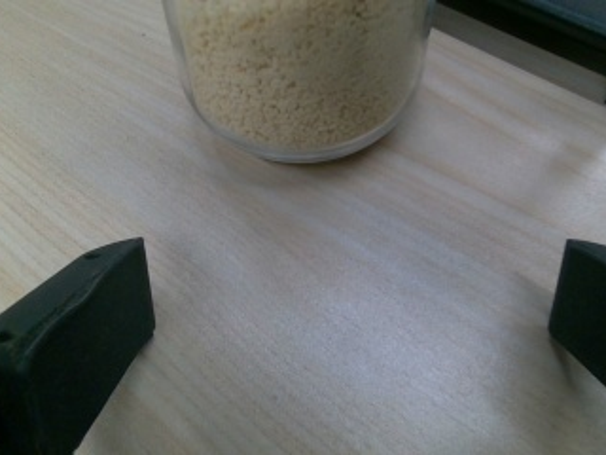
From where the picture was taken, the point at x=491, y=42 is about 20.0 cm away.
Relative to the camera, the point at x=517, y=395 sits at a depth of 12.4 cm.
Of the point at x=269, y=309 and the point at x=125, y=122, the one nearer the lens is the point at x=269, y=309.
The distance from the camera to the point at x=366, y=317 is 13.6 cm.
